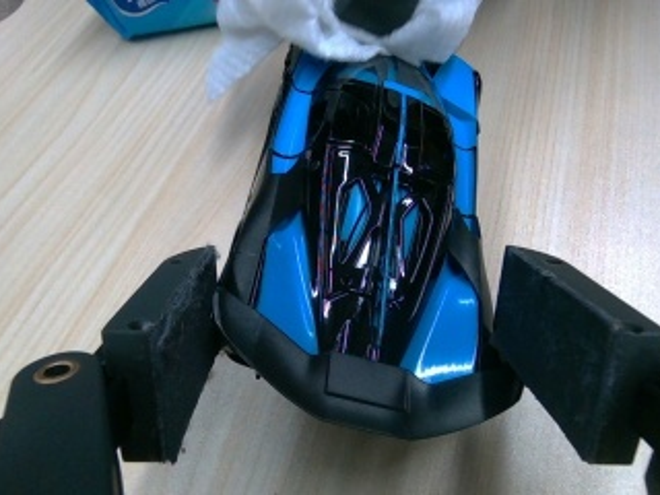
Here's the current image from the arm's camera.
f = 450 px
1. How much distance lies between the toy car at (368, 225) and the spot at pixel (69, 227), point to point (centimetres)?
14.8 cm.
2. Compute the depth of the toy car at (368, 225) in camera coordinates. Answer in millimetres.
94 mm.
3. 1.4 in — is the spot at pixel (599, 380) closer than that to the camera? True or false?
False.
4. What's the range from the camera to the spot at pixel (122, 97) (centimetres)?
22.7 cm.
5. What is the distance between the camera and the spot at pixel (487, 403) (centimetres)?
8.4 cm.
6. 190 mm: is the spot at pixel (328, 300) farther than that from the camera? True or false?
False.
